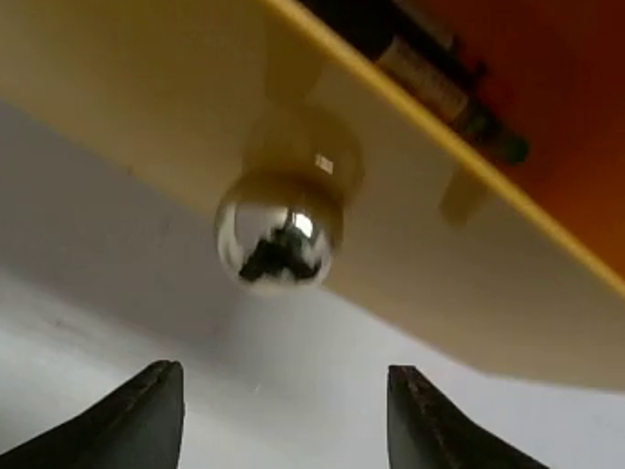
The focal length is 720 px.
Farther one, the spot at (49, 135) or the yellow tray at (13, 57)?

That's the spot at (49, 135).

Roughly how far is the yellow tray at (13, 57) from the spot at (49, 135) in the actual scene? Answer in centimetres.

Approximately 11.6 centimetres.

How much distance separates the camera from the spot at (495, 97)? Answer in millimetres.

The spot at (495, 97) sits about 213 millimetres away.

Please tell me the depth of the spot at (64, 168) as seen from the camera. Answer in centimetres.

It's roughly 24.4 centimetres from the lens.

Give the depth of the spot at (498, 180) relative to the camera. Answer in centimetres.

11.0 centimetres from the camera.

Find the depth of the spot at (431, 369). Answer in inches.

That's 13.2 inches.

